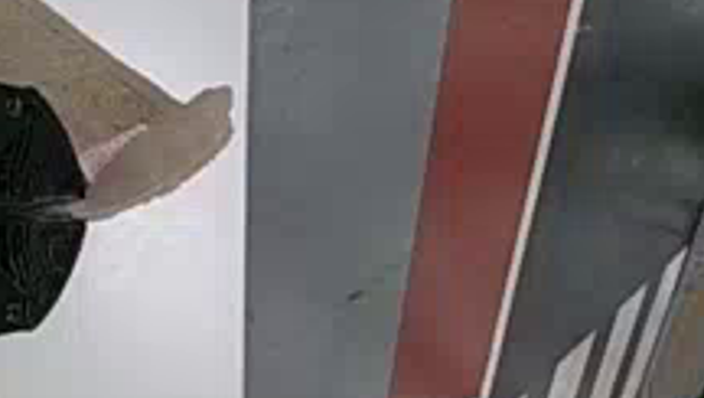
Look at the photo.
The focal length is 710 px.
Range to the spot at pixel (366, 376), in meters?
Close to 2.605 m.
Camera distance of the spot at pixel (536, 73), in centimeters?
278.9 cm or so.
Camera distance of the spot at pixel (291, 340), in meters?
Somewhere near 2.167 m.
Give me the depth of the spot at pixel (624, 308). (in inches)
200.8 in.
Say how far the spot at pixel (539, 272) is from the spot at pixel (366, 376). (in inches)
About 52.8 in.
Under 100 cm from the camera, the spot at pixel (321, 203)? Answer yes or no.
no
